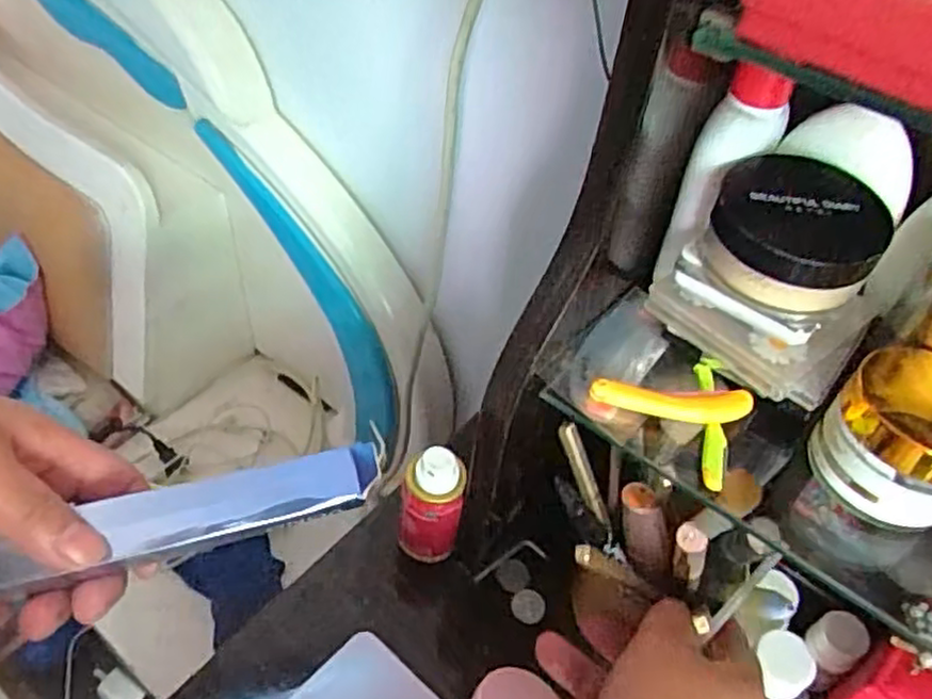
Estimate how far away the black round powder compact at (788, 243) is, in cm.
29.5
